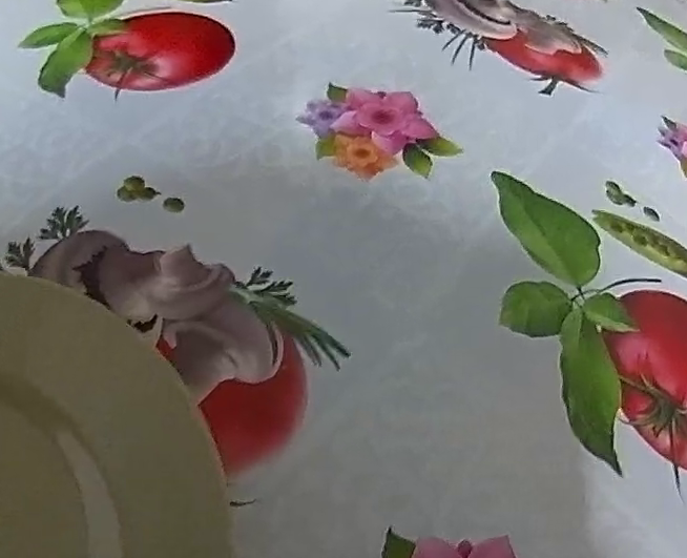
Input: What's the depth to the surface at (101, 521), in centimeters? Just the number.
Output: 11.6
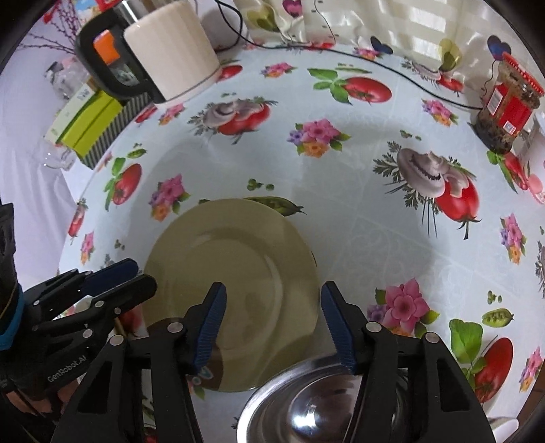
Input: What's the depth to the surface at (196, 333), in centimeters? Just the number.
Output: 7.5
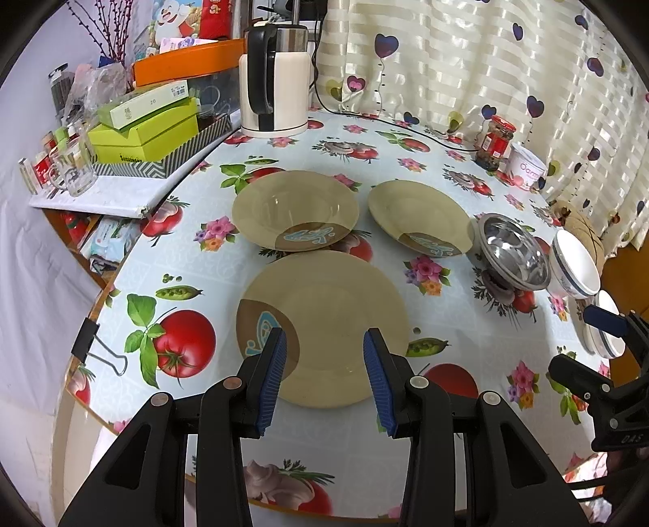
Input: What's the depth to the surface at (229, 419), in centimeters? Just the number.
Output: 6.1
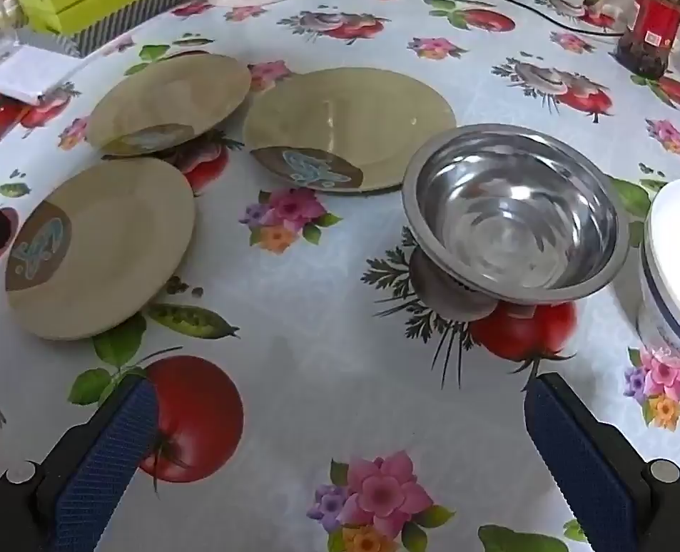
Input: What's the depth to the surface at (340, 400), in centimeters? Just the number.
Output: 20.4
